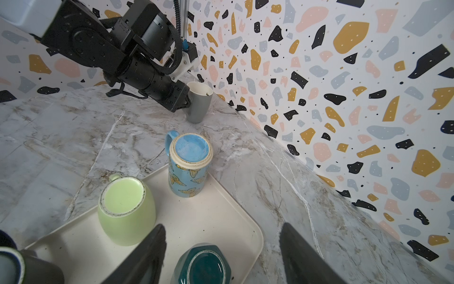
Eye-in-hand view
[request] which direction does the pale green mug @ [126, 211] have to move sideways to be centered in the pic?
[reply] Right
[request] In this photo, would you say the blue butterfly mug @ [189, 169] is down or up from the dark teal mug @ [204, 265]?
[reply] Up
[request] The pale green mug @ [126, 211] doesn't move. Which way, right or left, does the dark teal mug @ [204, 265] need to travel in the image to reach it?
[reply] Left
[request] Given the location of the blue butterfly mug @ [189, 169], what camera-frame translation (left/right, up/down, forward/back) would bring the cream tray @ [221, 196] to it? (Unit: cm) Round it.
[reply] 6 centimetres left, 8 centimetres up and 10 centimetres back
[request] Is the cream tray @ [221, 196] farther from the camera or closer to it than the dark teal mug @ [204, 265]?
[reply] Farther
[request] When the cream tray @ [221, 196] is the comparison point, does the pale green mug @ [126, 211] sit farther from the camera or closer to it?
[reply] Closer
